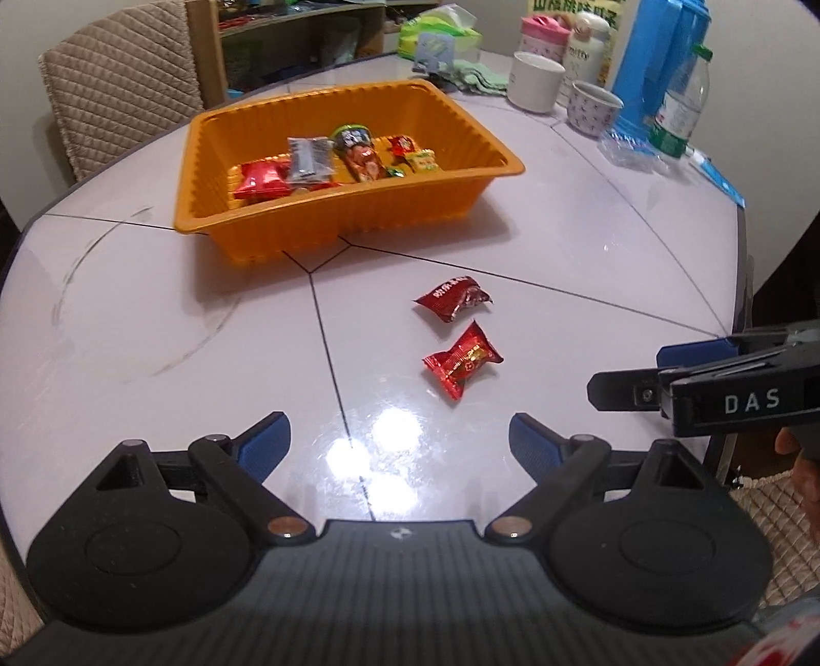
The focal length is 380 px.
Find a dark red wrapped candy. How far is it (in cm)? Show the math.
Position in the image: (454, 297)
Edges: (430, 311), (480, 285)
Size in pixels = √((480 − 430)² + (311 − 285)²) = 56 px
True size ≈ 4.2 cm
Depth = focal length × true size ÷ size in pixels = 380 × 4.2 ÷ 56 = 28.5 cm
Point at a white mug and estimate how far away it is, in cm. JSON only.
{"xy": [533, 81], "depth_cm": 46.8}
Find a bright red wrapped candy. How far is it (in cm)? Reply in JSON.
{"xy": [460, 360], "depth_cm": 23.9}
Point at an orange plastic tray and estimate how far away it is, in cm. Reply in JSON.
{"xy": [460, 133], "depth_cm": 34.4}
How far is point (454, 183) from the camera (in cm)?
29.1
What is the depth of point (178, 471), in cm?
8.2
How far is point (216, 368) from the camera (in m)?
0.241
